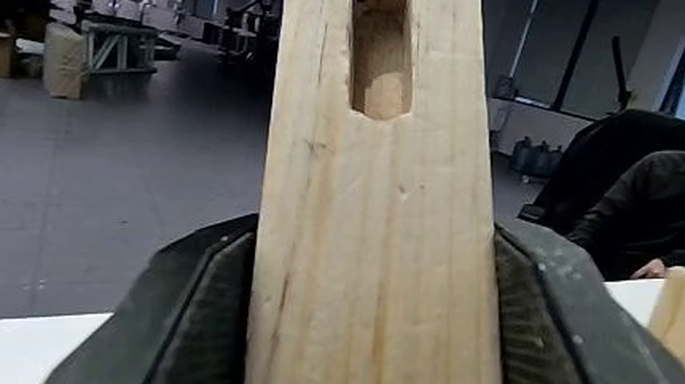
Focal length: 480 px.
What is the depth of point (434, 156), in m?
0.082
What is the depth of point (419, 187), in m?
0.080
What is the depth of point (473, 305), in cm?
7.6
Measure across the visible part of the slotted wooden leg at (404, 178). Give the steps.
True size: about 3.7 cm
Endpoints: (265, 178), (488, 178)
Size in pixels = 488 - 265 = 223 px
